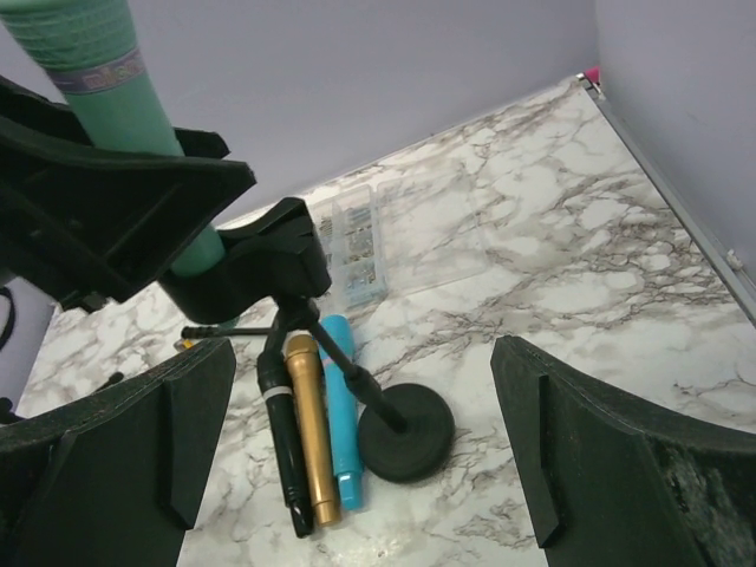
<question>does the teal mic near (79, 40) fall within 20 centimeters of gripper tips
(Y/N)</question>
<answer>Y</answer>
